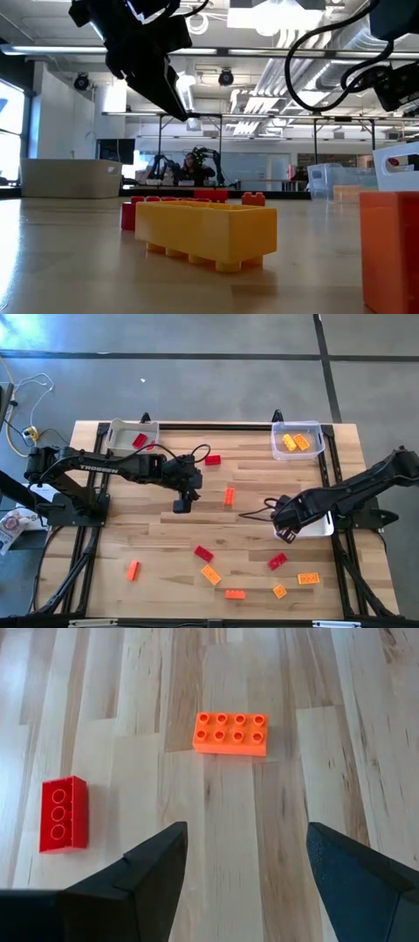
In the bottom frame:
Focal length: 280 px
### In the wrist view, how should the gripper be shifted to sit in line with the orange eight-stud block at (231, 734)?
7 mm to the left and 16 mm up.

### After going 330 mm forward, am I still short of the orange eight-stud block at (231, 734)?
no

